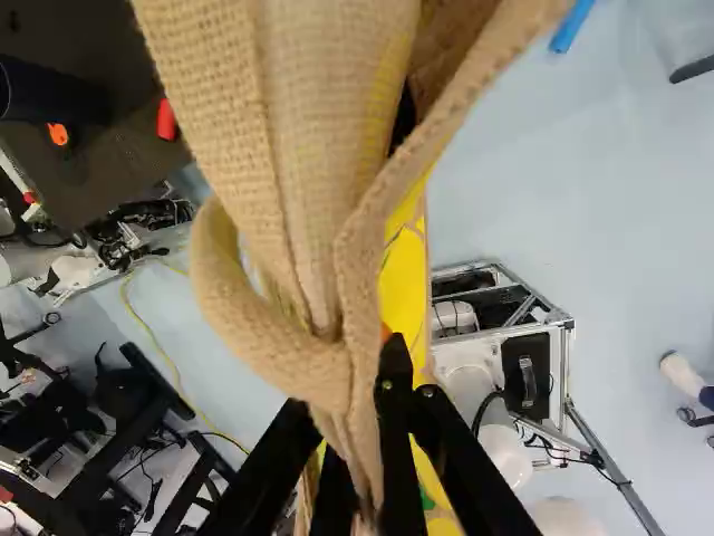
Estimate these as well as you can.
Between the spot at [614, 370] and the spot at [585, 163], the one more in the foreground is the spot at [585, 163].
Seen from the camera, the spot at [619, 210] lies at a depth of 104.6 cm.
The segment joining the spot at [386, 491] and the spot at [585, 163] has a length of 132.7 cm.
Comparing the spot at [386, 491] and the spot at [79, 508], the more distant object is the spot at [79, 508].
The spot at [616, 346] is at a depth of 125.8 cm.
Measured from the camera, the spot at [643, 471] is 153.8 cm away.
